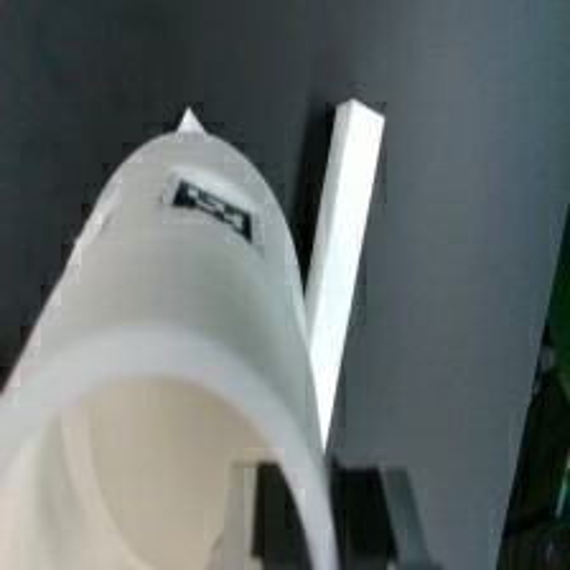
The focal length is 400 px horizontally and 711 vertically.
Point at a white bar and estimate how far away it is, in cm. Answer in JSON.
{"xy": [357, 136], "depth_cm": 22.9}
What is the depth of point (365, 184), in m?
0.232
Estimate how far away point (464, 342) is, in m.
0.289
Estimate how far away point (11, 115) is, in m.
0.223
